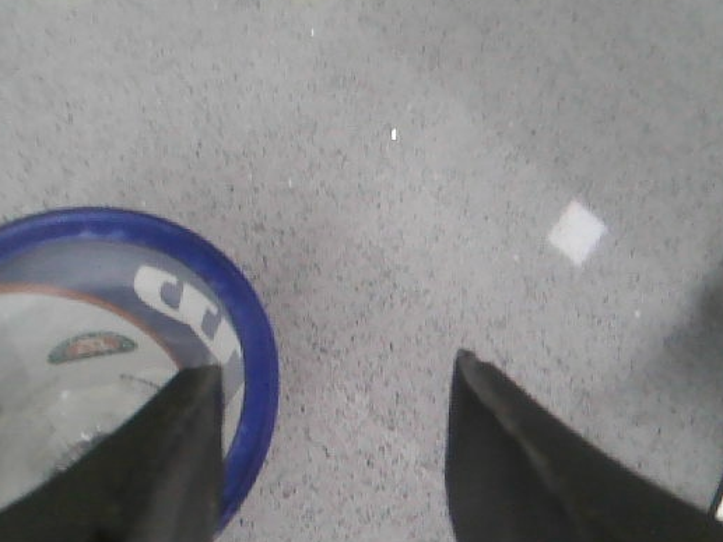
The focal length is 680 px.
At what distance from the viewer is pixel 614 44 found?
0.531 metres

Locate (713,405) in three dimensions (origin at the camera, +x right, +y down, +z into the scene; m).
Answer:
(0.216, 0.083, 0.436)

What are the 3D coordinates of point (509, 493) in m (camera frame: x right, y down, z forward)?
(0.020, 0.030, 0.095)

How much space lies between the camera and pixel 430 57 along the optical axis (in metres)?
0.473

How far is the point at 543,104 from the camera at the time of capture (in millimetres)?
488

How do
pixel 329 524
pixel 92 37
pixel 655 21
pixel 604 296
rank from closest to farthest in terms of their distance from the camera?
1. pixel 329 524
2. pixel 92 37
3. pixel 604 296
4. pixel 655 21

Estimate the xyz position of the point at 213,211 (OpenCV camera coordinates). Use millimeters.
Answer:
(-84, -34, 385)

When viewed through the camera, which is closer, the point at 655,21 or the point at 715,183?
the point at 715,183

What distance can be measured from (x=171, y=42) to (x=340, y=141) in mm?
121

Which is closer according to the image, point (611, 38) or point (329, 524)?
point (329, 524)

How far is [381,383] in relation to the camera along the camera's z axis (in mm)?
377

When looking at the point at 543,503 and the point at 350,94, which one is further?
the point at 350,94

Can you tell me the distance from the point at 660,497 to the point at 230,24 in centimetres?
41.8

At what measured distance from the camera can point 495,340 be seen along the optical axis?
1.338ft

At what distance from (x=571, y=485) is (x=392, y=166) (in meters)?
0.362

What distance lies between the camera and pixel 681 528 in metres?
0.072

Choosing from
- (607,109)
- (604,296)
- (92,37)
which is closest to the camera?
(92,37)

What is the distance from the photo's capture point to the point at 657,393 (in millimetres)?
428

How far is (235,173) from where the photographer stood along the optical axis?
0.398 m

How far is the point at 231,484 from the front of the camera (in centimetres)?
19.6

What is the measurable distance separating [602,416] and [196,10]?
0.352 metres

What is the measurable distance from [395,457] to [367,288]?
9.4 centimetres

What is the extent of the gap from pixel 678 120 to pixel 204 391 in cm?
50.4
